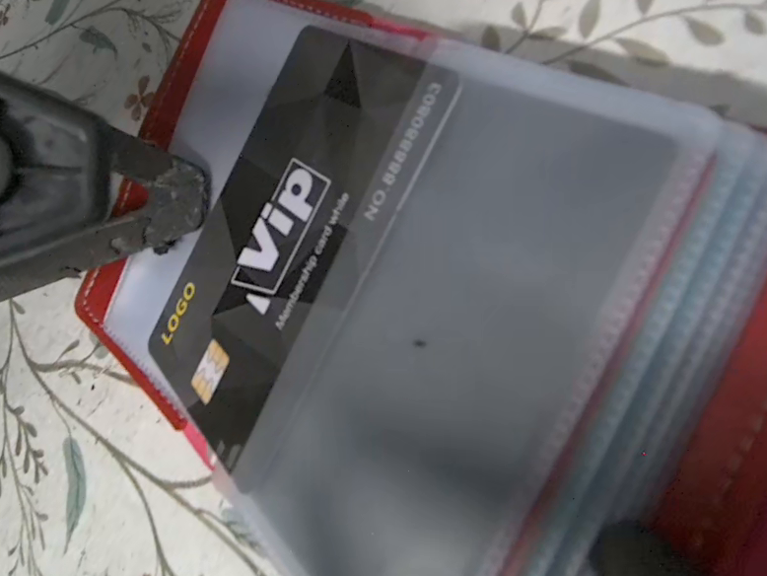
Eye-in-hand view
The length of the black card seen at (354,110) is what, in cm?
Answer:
My estimate is 8.2 cm.
